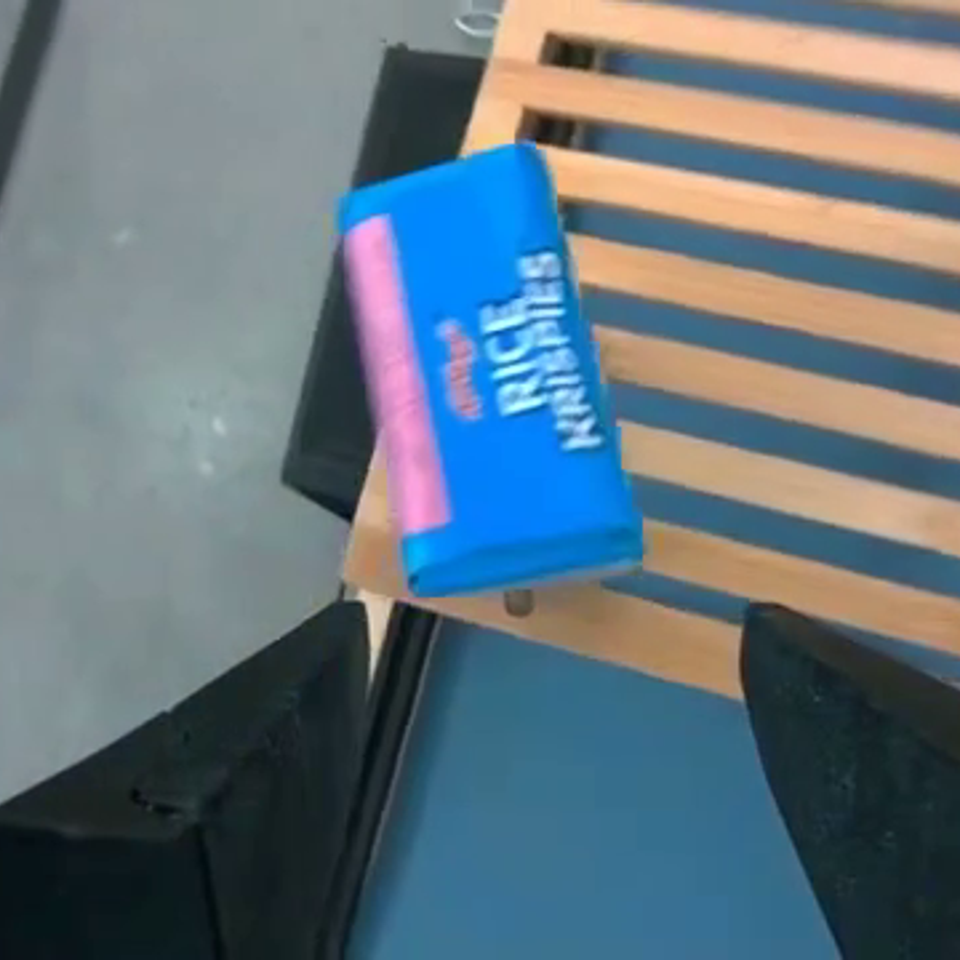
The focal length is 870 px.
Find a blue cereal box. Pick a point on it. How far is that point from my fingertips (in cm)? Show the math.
Where the fingertips would meet: at (559, 640), depth ≈ 11.0 cm
Blue cereal box: at (510, 492), depth ≈ 15.8 cm
Ahead = object depth - fingertip depth = 15.8 - 11.0 = 4.8 cm
Right of the fingertips ≈ -0.4 cm
Down from the fingertips ≈ -1.9 cm
Total distance = sqrt(ahead^2 + right^2 + down^2) = sqrt(4.8^2 + (-0.4)^2 + (-1.9)^2) = 5.2 cm
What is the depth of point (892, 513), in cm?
24.7
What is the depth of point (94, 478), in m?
1.261
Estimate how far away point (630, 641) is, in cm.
25.4
